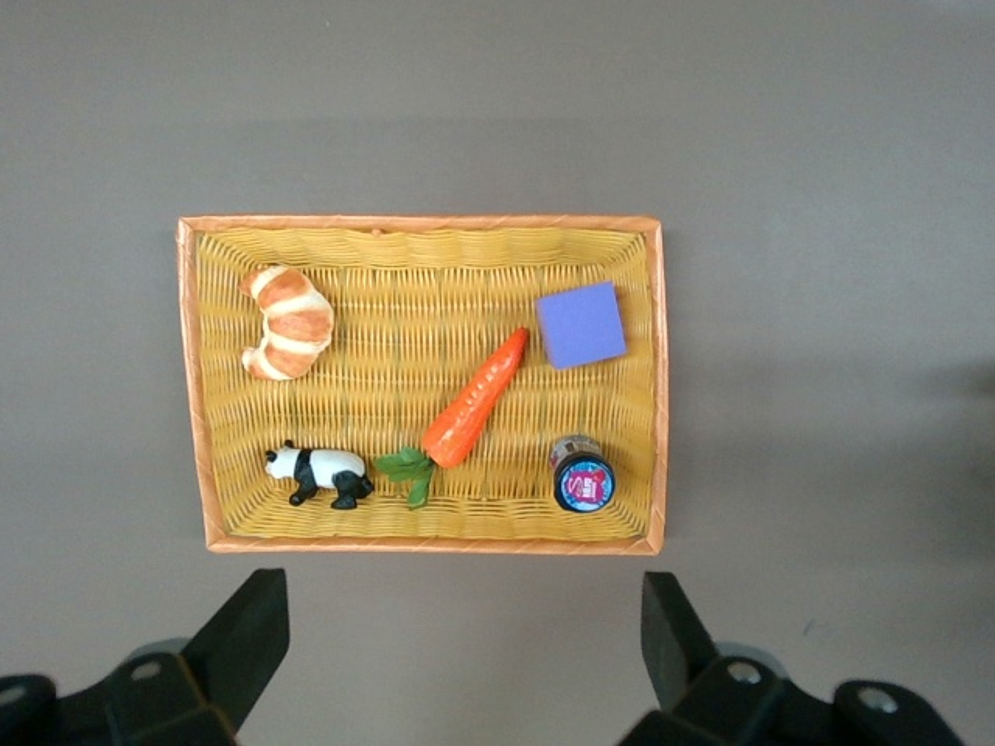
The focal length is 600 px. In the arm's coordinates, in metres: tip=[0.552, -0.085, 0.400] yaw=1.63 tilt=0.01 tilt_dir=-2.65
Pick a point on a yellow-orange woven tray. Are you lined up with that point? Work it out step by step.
Yellow-orange woven tray: pixel (201, 389)
Where the gripper would land: (493, 412)
Gap right in the image ≈ -0.245 m
Gap up in the image ≈ 0.031 m
Image right, in the arm's axes = (cos(yaw), sin(yaw)) = (cos(1.63), sin(1.63)) = (-0.059, 0.998)
Image up, in the arm's axes = (-sin(yaw), cos(yaw)) = (-0.998, -0.059)
Move = gap right × image right + gap up × image up = -0.245 × (-0.059, 0.998) + 0.031 × (-0.998, -0.059) = (-0.016, -0.246) m
Target = tip + move = (0.552, -0.085) + (-0.016, -0.246) = (0.536, -0.331) m
Length of the move = √((-0.016)² + (-0.246)²) = 0.247 m
Lined up (within 0.02 m)? 0.247 ≥ 0.02, so no
